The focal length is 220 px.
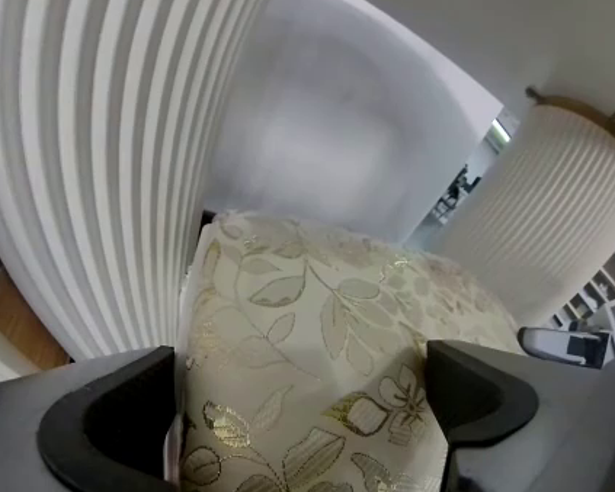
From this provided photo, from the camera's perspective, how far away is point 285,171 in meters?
0.60

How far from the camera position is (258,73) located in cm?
41.8

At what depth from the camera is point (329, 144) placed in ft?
1.82

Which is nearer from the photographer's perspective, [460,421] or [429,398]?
[460,421]

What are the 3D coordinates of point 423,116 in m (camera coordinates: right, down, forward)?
(0.322, -0.355, 0.515)

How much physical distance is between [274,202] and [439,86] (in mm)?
577

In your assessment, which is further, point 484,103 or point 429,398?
point 484,103

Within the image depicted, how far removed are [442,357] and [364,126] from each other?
1.940 ft

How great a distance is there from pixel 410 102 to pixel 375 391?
25.60 inches

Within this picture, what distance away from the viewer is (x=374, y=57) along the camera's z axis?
0.41m

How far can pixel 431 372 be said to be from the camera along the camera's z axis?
73 millimetres

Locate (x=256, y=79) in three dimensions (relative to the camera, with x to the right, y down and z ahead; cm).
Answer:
(-11.6, -38.7, 42.7)

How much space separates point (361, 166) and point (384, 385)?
61.4 cm

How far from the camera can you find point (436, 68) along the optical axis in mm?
429

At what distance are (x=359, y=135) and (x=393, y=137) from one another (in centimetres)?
9.8

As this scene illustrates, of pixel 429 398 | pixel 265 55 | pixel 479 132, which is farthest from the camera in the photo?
pixel 479 132

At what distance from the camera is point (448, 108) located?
0.50 meters

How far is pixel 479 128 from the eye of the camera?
53.3cm

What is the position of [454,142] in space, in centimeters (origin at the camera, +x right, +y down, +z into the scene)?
(45.0, -31.3, 56.5)

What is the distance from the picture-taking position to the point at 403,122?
1.723 feet

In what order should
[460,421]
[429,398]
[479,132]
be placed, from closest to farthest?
[460,421]
[429,398]
[479,132]

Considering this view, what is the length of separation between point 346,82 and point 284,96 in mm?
155

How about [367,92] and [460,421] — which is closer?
[460,421]
